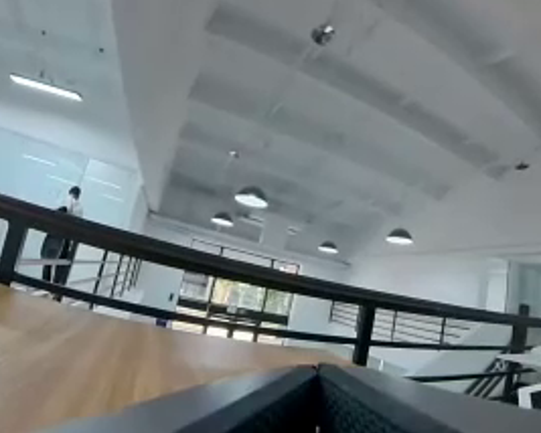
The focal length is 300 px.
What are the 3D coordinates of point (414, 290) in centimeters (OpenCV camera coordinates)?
(302.9, 159.7, 596.1)

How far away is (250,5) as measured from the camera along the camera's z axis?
306.1 cm

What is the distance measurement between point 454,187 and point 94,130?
7.11m

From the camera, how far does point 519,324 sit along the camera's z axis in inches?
69.83

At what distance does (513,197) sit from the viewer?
4740mm

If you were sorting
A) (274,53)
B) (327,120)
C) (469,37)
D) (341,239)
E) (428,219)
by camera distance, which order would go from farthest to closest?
(341,239) → (428,219) → (327,120) → (274,53) → (469,37)

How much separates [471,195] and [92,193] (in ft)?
23.57

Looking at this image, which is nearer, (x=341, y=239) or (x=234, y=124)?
(x=234, y=124)

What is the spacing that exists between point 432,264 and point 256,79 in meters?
5.03

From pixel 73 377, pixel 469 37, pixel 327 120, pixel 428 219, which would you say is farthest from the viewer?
pixel 428 219

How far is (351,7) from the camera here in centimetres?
273.2

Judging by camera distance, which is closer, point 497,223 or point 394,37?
point 394,37

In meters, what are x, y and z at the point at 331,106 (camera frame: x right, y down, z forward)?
(0.893, -1.688, 4.438)

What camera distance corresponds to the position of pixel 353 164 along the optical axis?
5.83m

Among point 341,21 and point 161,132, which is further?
point 161,132

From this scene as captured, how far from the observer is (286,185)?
22.128 feet

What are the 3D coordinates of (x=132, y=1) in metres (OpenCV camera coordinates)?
(-0.791, -1.175, 1.455)

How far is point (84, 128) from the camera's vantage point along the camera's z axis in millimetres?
4978

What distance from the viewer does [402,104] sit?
13.196 ft

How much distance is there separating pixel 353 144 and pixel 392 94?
152.6 cm

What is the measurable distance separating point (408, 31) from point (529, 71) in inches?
61.10

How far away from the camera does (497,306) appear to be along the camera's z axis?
5132 mm

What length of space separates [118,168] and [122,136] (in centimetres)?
57.5
